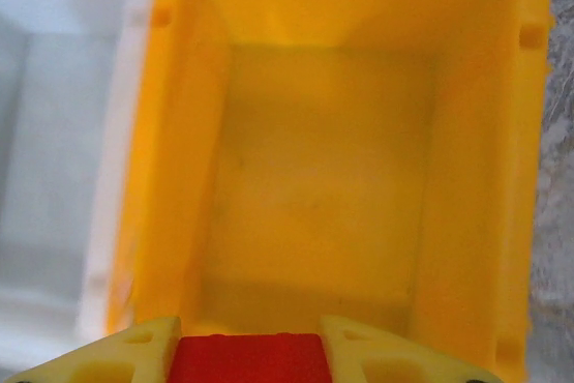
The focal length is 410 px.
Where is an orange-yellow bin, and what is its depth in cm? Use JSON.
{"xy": [333, 155], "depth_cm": 19.4}
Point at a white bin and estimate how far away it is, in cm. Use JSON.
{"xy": [28, 28], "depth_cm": 21.3}
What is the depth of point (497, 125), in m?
0.130
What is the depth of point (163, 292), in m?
0.151
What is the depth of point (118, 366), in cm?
7.1
